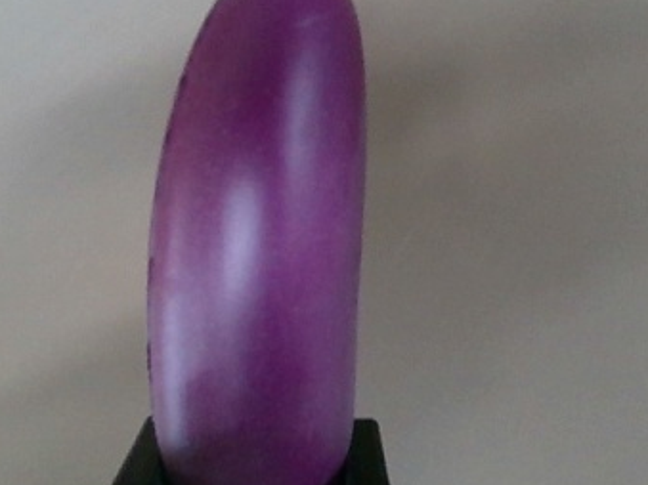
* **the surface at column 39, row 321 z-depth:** 24.1 cm
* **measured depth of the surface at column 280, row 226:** 11.6 cm
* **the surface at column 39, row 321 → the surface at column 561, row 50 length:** 18.8 cm
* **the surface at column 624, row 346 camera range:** 27.0 cm
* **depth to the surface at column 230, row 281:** 11.7 cm
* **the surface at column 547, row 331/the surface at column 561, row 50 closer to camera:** the surface at column 561, row 50
